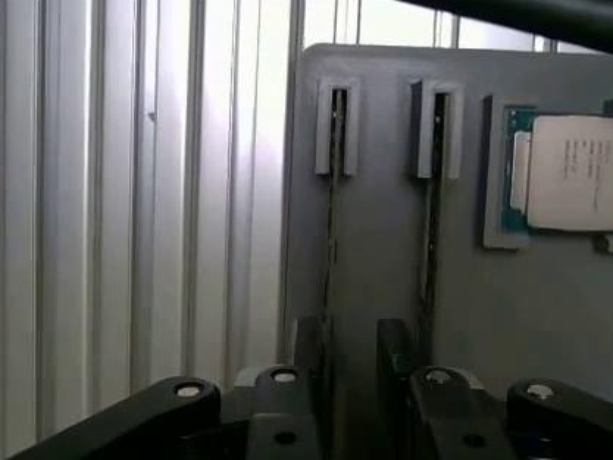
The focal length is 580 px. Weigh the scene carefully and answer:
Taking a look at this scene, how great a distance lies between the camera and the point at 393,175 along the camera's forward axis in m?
0.23

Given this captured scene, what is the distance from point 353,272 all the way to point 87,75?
13.3 centimetres

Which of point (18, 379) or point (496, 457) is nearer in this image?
point (496, 457)

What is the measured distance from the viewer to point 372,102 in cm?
22.2

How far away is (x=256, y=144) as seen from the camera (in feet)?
0.76

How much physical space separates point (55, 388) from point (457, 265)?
0.18 metres

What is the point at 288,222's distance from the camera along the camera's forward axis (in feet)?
0.77

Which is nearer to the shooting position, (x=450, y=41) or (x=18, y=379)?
(x=450, y=41)

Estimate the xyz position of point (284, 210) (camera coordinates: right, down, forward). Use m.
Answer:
(-0.009, -0.008, 0.235)

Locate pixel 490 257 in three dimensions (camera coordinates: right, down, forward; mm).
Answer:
(73, 11, 230)

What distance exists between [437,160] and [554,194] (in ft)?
0.15

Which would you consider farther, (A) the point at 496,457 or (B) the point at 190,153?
(B) the point at 190,153

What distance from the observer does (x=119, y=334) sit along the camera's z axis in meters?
0.24

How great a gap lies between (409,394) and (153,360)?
160mm

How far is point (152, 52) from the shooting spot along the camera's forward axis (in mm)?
229

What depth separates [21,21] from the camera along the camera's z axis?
227mm

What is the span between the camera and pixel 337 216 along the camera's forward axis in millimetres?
227

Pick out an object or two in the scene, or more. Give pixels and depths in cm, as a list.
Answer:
- thin green ram stick (332, 221): 22.6 cm
